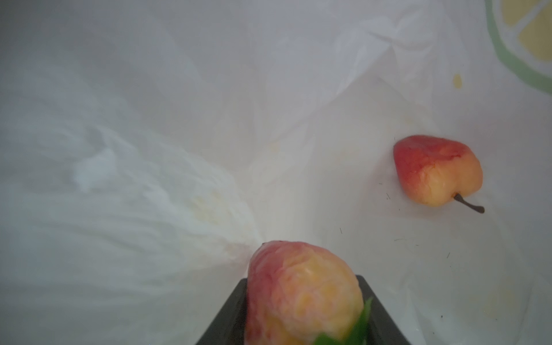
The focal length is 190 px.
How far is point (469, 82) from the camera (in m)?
0.214
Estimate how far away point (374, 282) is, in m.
0.176
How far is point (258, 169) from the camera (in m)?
0.223
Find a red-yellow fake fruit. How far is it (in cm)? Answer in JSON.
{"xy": [301, 295], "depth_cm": 6.7}
